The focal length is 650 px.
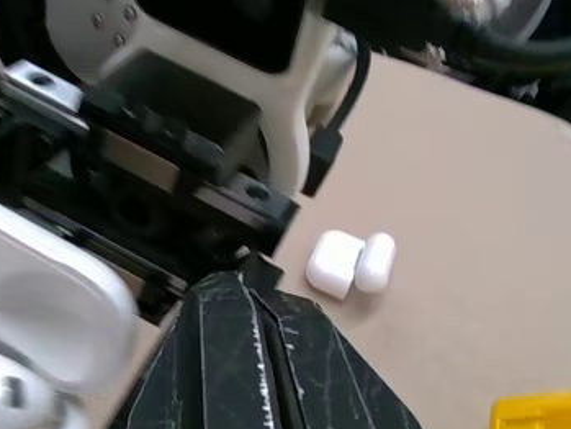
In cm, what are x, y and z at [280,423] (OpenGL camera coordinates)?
(0.0, -2.1, -6.4)

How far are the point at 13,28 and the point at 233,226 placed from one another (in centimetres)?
17.6

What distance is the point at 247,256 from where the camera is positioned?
0.533ft

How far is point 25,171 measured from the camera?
148 millimetres

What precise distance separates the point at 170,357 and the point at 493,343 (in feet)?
1.27

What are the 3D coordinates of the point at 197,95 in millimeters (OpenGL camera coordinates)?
(-21, 28, -153)

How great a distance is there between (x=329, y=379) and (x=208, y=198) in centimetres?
8.1

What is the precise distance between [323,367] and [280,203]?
0.08 metres

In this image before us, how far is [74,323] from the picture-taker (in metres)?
0.10

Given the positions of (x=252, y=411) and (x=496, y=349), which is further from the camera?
(x=496, y=349)

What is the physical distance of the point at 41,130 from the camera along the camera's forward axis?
146 mm

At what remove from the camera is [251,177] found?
0.16 meters

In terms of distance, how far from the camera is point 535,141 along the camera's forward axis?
65.1 centimetres

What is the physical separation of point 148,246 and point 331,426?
0.10m

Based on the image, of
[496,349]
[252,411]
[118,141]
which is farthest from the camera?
[496,349]

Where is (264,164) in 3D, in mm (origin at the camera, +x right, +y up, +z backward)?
(-6, 13, -168)

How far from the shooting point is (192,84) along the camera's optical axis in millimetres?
155

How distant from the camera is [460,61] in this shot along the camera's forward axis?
0.14m

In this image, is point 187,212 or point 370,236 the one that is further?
point 370,236

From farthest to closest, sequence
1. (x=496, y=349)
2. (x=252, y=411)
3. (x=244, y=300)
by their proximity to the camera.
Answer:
(x=496, y=349), (x=244, y=300), (x=252, y=411)

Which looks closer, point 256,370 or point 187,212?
point 256,370

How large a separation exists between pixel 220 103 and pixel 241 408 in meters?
0.10

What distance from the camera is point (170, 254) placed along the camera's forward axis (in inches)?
6.27
